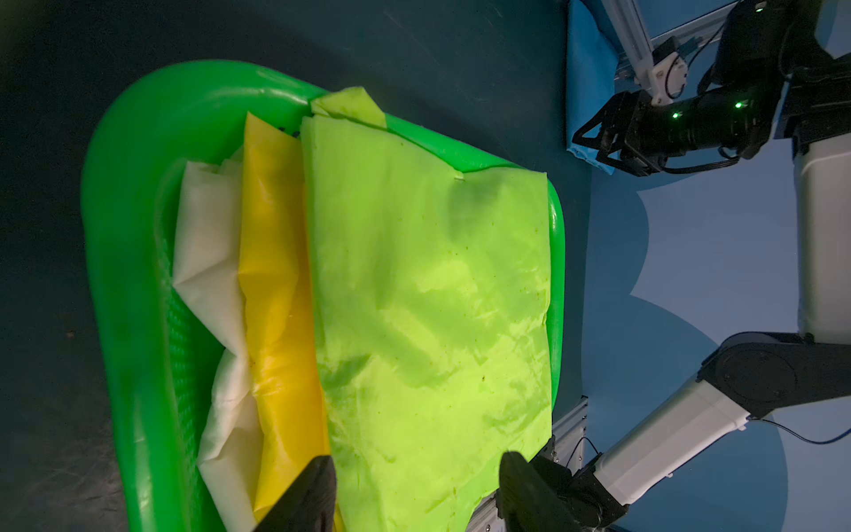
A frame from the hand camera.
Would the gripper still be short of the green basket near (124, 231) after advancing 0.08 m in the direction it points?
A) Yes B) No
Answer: B) No
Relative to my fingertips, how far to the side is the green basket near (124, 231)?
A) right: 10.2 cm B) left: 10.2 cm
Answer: B) left: 10.2 cm
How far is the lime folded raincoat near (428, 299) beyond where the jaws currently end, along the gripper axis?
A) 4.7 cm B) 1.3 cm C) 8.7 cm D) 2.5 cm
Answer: C) 8.7 cm
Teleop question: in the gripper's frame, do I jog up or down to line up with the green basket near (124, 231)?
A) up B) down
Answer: A) up
